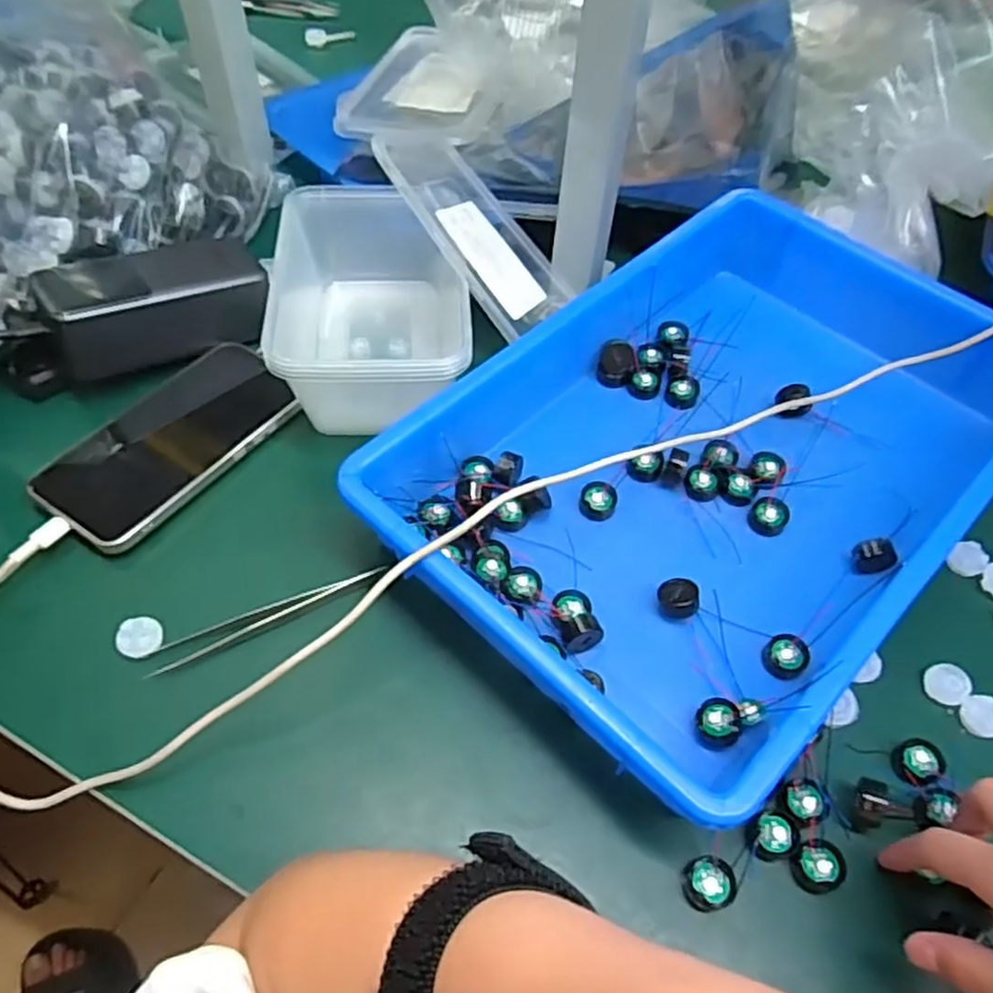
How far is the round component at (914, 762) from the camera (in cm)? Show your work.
Endpoints: (890, 762), (946, 762)
True span: about 2.7 cm
Apparent span = 946 - 890 = 56 px
Focal length: about 730 px
Distance = focal length * true span / apparent span = 730 * 2.7 / 56 = 35.2 cm
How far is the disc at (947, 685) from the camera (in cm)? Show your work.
Endpoints: (922, 685), (972, 685)
True span: about 2.6 cm
Apparent span = 972 - 922 = 50 px
Distance = focal length * true span / apparent span = 730 * 2.6 / 50 = 38.0 cm
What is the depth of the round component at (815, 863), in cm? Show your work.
Endpoints: (790, 864), (846, 864)
True span: about 2.5 cm
Apparent span = 846 - 790 = 56 px
Distance = focal length * true span / apparent span = 730 * 2.5 / 56 = 32.6 cm
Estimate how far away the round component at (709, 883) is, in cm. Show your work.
Endpoints: (710, 855), (710, 912)
True span: about 2.5 cm
Apparent span = 912 - 855 = 57 px
Distance = focal length * true span / apparent span = 730 * 2.5 / 57 = 32.0 cm
